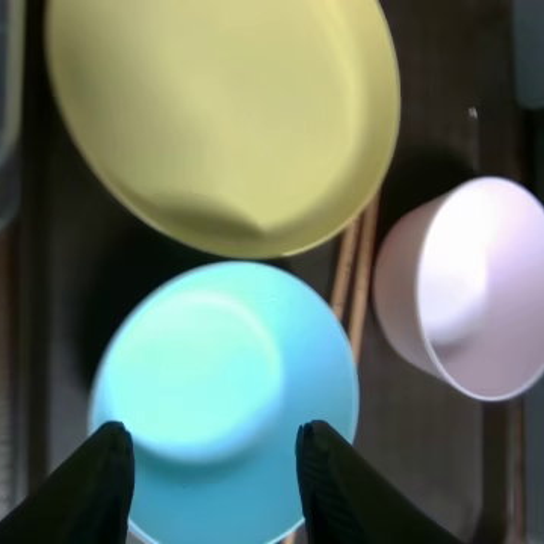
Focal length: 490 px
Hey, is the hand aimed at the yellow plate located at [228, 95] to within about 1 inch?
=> no
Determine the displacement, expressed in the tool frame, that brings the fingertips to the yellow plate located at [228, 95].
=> right: 0.4 inches, up: 1.7 inches, forward: 7.6 inches
